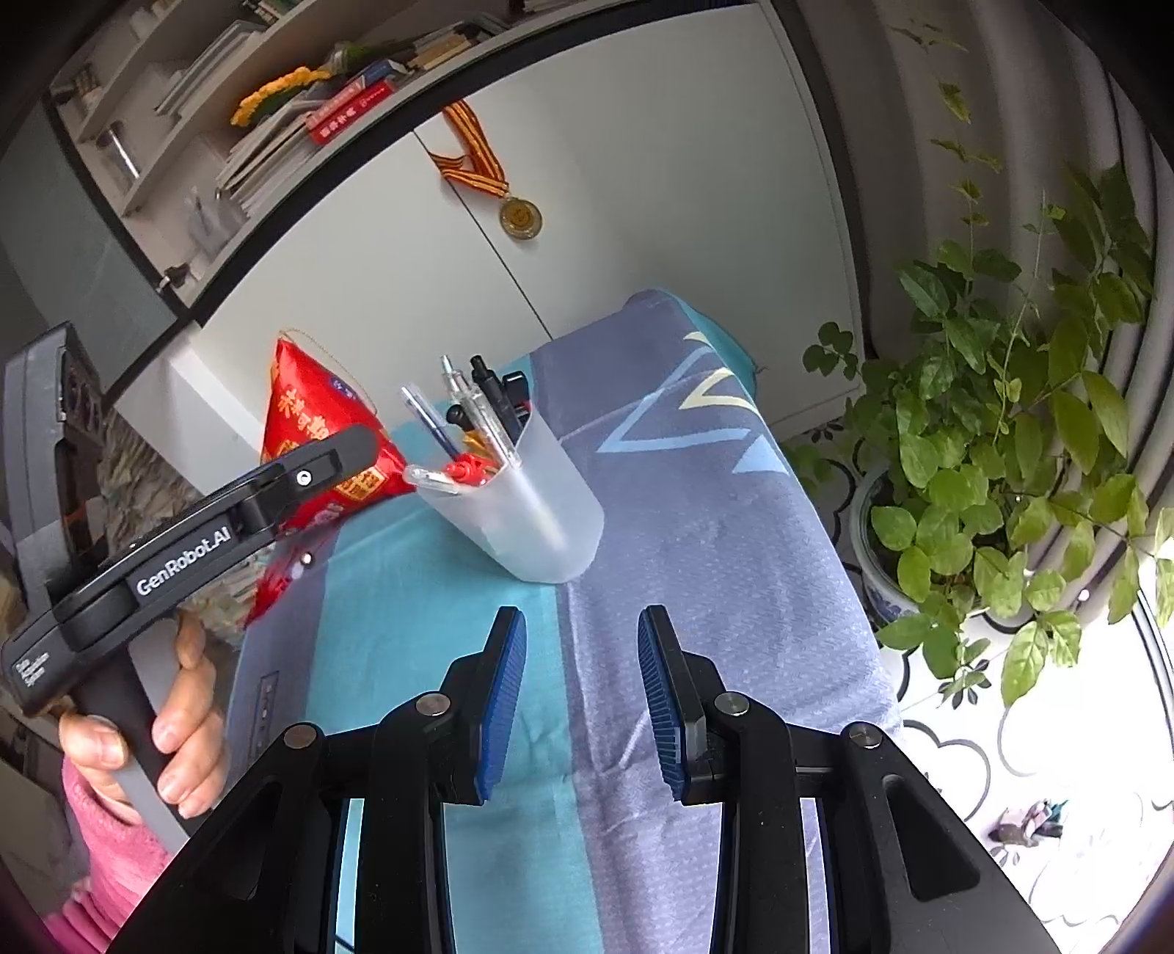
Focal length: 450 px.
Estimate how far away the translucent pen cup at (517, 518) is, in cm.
24.9
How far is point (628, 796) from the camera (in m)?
0.172
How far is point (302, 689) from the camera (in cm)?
31.6
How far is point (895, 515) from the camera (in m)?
0.360
